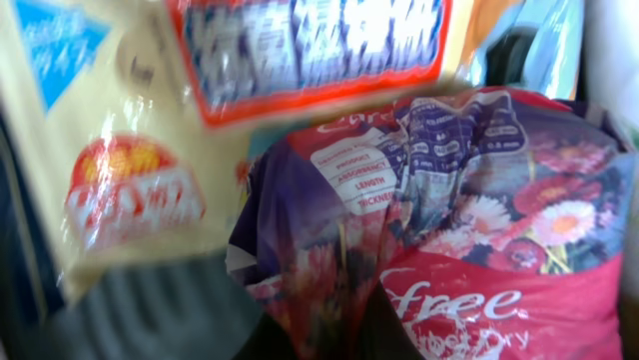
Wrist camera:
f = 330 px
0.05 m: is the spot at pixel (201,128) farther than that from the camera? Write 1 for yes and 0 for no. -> 1
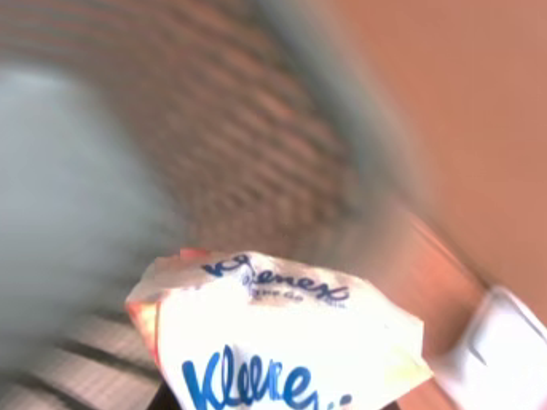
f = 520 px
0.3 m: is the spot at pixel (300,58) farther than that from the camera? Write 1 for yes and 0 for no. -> 1
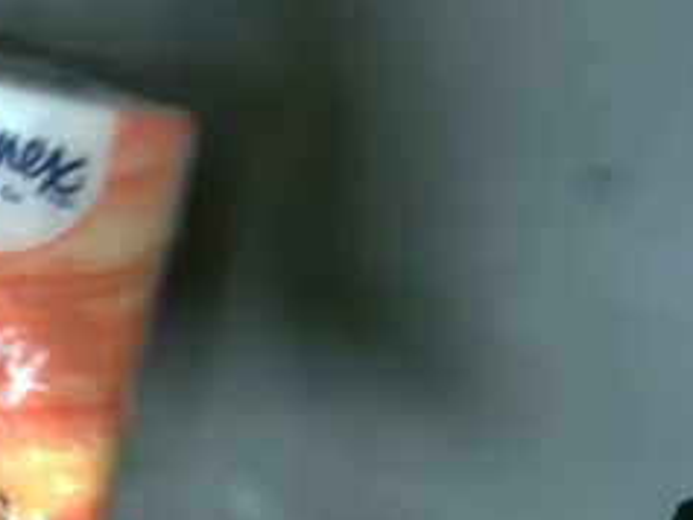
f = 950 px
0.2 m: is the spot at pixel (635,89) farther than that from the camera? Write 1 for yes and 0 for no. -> 0
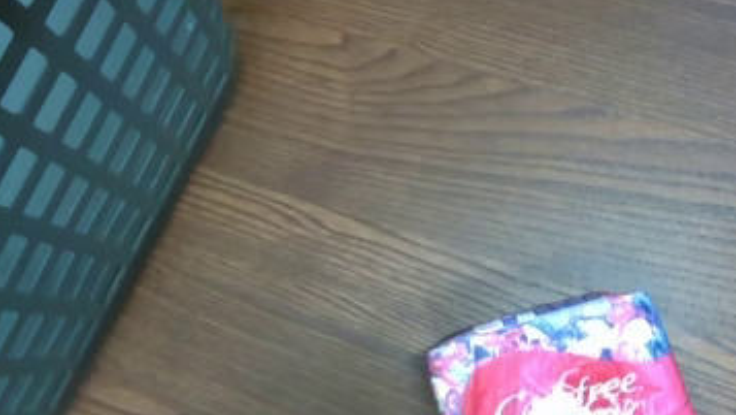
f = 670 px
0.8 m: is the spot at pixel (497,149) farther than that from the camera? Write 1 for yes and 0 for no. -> 0
